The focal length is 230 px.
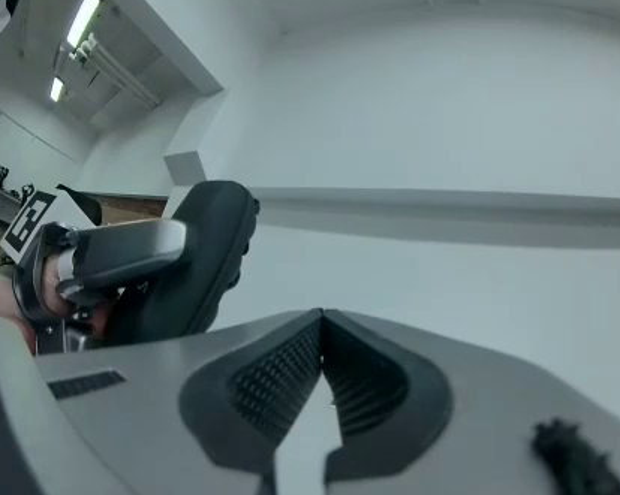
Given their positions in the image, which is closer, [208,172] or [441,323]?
[441,323]

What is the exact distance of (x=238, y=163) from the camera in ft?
3.866

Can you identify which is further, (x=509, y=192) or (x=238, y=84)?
(x=238, y=84)

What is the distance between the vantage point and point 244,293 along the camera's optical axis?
1.121 meters

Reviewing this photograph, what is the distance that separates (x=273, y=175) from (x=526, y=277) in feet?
3.798

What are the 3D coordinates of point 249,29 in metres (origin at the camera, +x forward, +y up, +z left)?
(1.229, 1.669, 0.522)

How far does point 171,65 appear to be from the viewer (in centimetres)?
206.2

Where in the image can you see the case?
(201, 246)

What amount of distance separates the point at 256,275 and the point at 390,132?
35.94 inches

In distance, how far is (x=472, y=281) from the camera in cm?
73.5

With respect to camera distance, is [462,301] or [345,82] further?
[345,82]

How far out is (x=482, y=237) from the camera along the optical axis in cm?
74.6

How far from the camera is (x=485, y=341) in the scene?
674 millimetres

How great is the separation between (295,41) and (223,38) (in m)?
0.654

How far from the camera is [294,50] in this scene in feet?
4.438

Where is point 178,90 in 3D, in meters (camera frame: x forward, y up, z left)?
(2.349, 2.012, 1.835)

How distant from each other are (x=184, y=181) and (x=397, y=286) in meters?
1.351

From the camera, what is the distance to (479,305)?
0.707 m
